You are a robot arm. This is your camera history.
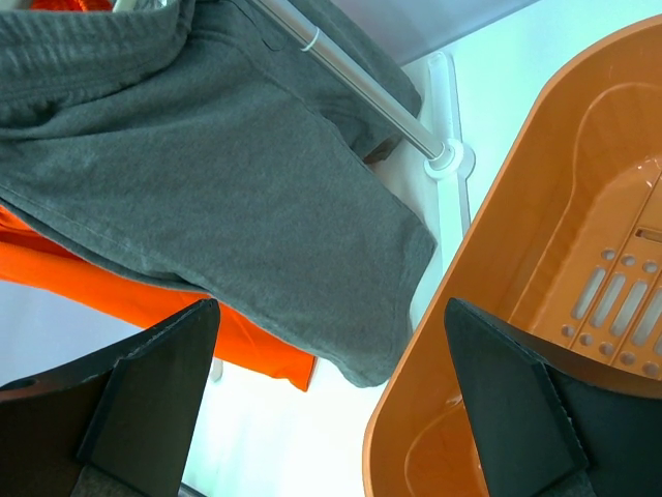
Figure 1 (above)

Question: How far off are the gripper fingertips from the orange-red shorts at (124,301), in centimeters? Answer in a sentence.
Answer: Measured at the fingertips, my distance to the orange-red shorts at (124,301) is 34.3 cm.

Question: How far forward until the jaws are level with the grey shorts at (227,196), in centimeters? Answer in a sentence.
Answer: Ignoring sideways offset, the grey shorts at (227,196) are ahead of the fingertips along the approach axis by 17.6 cm.

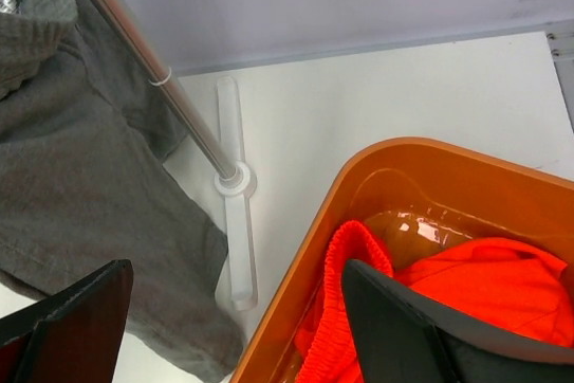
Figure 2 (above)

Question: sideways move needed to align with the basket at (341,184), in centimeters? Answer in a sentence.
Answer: Measured left/right from the fingertips, the basket at (341,184) sits 10.1 cm right.

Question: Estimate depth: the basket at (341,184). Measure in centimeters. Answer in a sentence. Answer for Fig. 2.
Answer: The distance between the lens and the basket at (341,184) is 40.2 cm.

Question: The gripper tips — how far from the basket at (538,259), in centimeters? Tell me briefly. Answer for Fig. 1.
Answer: The basket at (538,259) lies roughly 27.1 cm from the fingertips.

